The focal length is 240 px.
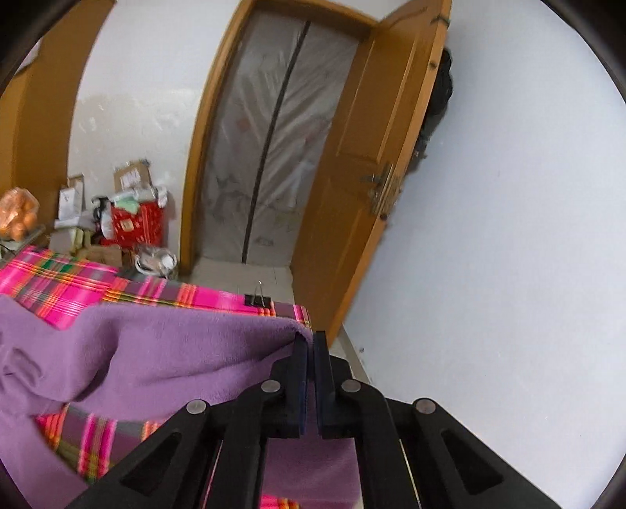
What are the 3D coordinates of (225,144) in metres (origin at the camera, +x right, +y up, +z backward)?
(-0.562, 0.862, -1.346)

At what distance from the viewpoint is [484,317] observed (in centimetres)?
57.5

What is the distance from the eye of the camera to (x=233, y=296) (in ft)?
1.351

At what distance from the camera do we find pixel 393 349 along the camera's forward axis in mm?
975

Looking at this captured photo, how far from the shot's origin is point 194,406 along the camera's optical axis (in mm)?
64

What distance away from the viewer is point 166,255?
1158mm

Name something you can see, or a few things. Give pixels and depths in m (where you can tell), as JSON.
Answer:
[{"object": "black binder clip", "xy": [257, 300], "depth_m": 0.425}, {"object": "plaid cloth", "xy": [59, 282]}, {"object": "wooden door", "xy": [352, 188], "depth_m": 0.944}]

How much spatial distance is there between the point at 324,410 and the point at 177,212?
1500 millimetres

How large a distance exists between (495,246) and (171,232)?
5.290ft

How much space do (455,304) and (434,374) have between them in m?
0.260

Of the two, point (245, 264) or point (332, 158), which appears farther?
point (245, 264)

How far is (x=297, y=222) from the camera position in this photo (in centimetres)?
180.0

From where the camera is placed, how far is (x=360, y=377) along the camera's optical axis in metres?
1.167

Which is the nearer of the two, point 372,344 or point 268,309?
point 268,309

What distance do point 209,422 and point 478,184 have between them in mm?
872

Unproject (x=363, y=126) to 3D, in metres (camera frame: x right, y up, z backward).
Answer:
(0.234, 0.663, -0.910)

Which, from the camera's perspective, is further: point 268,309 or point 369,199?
point 369,199

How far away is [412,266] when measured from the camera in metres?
0.924
